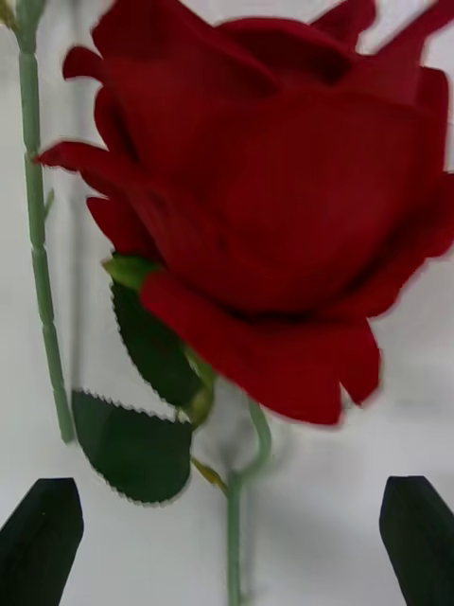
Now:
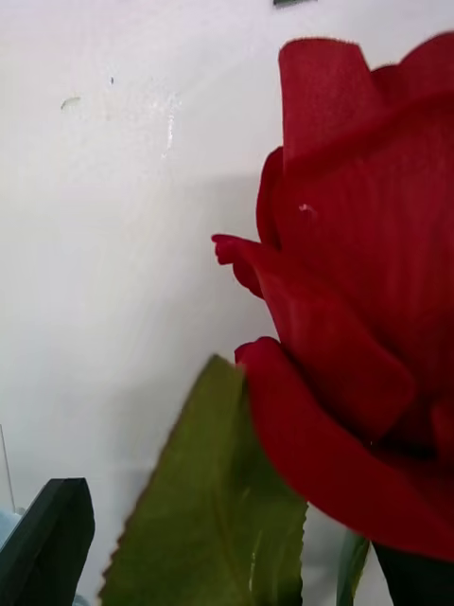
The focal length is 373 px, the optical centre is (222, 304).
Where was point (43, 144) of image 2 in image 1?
out of view
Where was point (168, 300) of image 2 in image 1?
out of view
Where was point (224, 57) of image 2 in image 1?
out of view
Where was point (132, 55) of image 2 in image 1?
out of view
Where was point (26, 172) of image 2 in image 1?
out of view
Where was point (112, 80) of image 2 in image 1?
out of view
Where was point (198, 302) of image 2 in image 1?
out of view
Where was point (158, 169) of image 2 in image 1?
out of view
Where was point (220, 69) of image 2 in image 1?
out of view
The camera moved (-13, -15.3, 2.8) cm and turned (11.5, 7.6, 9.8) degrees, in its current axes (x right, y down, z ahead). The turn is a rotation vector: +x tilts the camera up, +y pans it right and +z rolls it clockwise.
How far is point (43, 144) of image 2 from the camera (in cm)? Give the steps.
Match in image 1: out of view, so can't triangulate
Depth by eye ≈ 11.3 cm
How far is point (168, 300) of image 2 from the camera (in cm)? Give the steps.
Match in image 1: out of view, so can't triangulate
Depth by eye ≈ 11.0 cm
